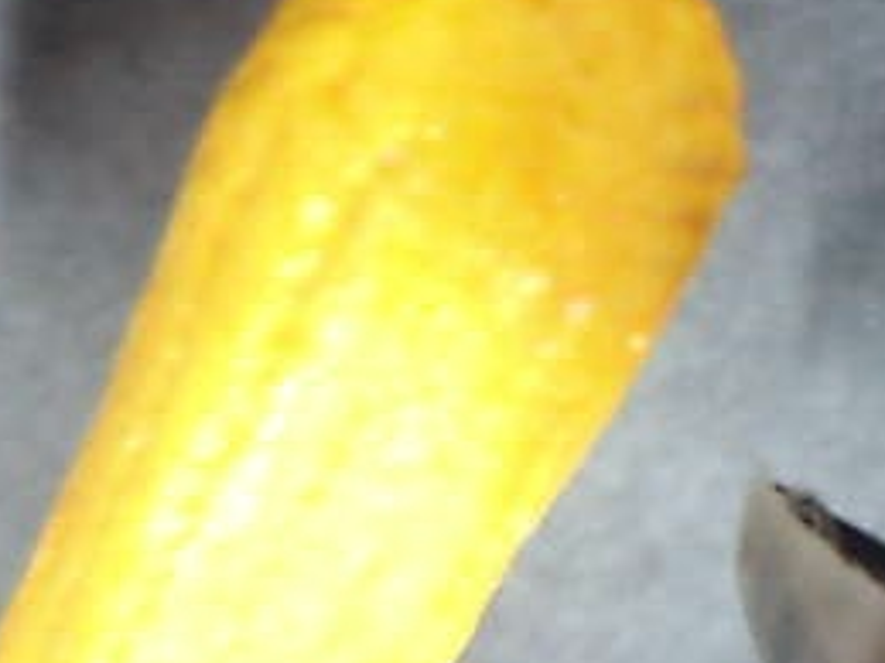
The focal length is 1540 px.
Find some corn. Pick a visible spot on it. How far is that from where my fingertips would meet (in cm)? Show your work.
Where the fingertips would meet: pixel (254, 514), depth ≈ 13.4 cm
Corn: pixel (346, 449), depth ≈ 12.5 cm
Ahead = object depth - fingertip depth = 12.5 - 13.4 = -0.9 cm
Right of the fingertips ≈ 0.8 cm
Down from the fingertips ≈ -0.7 cm
Distance = √(ahead² + right² + down²) = √((-0.9)² + 0.8² + (-0.7)²) = 1.4 cm
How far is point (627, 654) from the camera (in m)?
0.170
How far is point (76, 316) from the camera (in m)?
0.170
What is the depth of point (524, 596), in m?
0.170
